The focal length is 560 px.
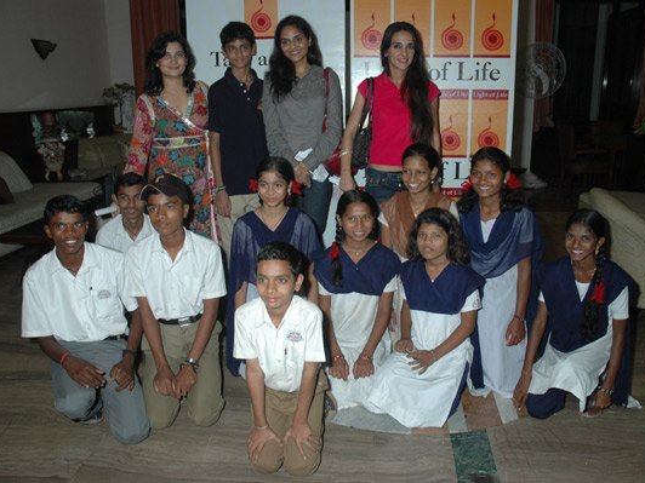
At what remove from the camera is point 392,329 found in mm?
2767

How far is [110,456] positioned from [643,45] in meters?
9.26

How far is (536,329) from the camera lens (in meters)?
2.46

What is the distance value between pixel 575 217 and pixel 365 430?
1247mm

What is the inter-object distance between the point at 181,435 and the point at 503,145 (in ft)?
8.95

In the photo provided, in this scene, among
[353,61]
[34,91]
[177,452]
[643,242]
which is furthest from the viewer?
[34,91]

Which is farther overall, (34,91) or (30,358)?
(34,91)

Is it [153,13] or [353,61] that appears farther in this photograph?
[153,13]

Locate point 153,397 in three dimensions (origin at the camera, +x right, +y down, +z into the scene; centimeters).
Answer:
(-70, 65, 235)

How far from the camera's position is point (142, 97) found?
2.91 meters

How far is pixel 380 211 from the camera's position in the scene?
277cm

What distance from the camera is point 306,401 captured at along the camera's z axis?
79.5 inches

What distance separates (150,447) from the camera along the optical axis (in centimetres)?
223

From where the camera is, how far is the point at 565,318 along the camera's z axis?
2380 mm

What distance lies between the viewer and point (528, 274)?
8.30ft

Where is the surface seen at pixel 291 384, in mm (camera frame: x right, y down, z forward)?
(-116, 538, 2125)

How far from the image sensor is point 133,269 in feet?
7.78

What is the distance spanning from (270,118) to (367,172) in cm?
59

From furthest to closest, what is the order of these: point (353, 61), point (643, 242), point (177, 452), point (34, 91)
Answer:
1. point (34, 91)
2. point (353, 61)
3. point (643, 242)
4. point (177, 452)

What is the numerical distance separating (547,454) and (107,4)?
8698mm

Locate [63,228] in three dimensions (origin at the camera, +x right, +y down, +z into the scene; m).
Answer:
(-1.04, -0.05, 2.30)

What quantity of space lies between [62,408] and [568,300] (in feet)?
7.02

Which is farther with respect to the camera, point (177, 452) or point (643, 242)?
point (643, 242)
